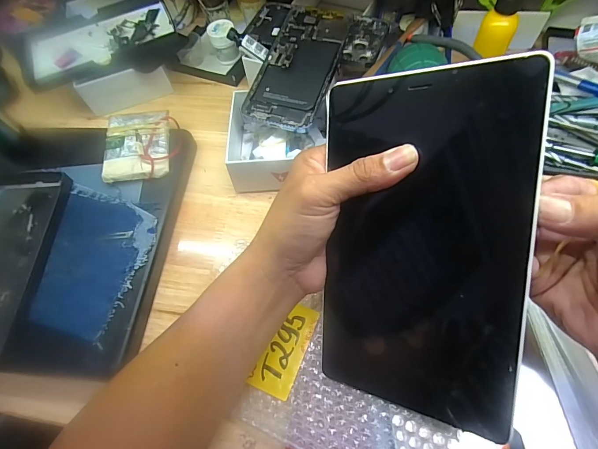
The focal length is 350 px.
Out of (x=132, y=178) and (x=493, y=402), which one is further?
(x=132, y=178)

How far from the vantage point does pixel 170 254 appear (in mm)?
337

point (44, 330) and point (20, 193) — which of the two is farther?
point (20, 193)

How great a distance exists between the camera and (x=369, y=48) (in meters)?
0.38

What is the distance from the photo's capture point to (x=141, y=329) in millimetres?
297

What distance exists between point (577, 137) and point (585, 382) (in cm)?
23.1

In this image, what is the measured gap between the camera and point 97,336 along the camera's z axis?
28.0cm

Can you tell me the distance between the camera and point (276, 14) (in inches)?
16.26

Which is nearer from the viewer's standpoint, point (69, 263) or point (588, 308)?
point (588, 308)

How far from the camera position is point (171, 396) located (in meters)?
0.21

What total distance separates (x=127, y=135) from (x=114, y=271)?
0.489 ft

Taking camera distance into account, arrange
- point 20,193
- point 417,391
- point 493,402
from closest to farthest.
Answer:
1. point 493,402
2. point 417,391
3. point 20,193

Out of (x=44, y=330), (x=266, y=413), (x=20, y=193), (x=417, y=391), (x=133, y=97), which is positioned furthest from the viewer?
(x=133, y=97)

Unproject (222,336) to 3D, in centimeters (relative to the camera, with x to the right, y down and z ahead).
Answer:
(-4.9, 7.2, 22.3)

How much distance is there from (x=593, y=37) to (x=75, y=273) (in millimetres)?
554

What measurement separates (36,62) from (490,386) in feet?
1.79

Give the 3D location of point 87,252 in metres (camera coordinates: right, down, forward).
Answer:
(-0.193, 0.025, 0.315)

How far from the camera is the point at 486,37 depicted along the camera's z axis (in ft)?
1.19

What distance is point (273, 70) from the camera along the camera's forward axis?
1.205 ft

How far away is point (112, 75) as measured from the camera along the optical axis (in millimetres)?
400

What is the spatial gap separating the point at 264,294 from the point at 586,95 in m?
0.38

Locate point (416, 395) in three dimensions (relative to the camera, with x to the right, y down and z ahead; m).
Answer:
(0.073, 0.107, 0.217)

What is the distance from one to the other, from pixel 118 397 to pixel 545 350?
29.6 cm
